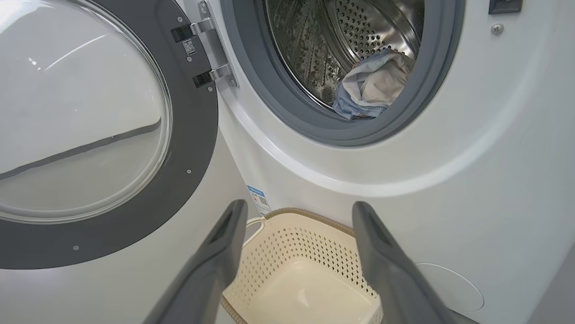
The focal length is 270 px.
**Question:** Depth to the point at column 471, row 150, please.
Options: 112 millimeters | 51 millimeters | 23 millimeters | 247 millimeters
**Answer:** 247 millimeters

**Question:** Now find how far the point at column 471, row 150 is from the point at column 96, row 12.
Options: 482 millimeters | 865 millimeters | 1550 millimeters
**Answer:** 482 millimeters

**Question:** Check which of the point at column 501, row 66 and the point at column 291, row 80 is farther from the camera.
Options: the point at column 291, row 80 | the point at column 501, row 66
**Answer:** the point at column 291, row 80

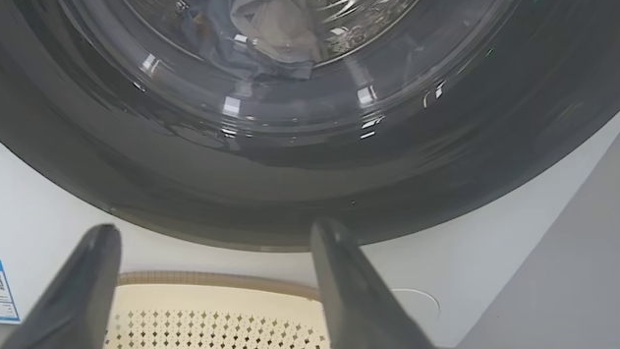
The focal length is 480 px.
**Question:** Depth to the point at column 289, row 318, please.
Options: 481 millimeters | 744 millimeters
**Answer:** 481 millimeters

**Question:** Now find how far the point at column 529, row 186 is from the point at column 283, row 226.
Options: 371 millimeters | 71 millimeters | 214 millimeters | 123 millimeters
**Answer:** 214 millimeters

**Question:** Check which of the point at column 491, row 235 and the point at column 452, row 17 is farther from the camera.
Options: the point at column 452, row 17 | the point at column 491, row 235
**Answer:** the point at column 491, row 235

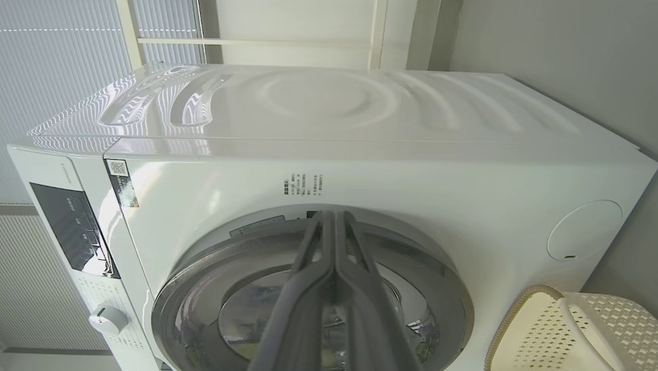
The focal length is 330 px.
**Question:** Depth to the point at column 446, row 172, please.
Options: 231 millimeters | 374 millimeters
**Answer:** 374 millimeters

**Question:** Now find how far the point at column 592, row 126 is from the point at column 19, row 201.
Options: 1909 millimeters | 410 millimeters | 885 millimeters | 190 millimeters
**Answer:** 1909 millimeters

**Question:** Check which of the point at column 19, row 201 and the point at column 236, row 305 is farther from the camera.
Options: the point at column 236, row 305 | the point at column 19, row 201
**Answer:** the point at column 19, row 201

